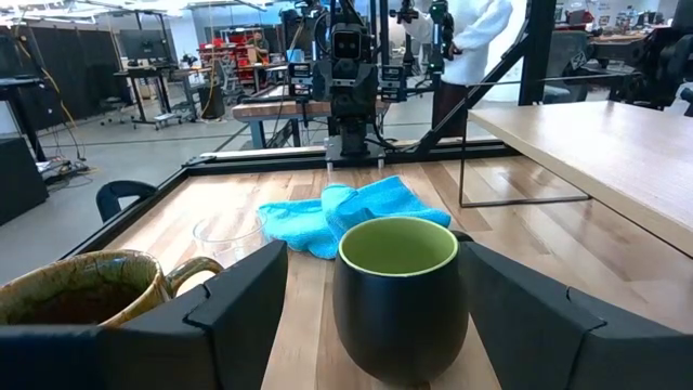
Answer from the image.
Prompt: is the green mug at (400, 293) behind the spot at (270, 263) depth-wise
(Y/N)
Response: Y

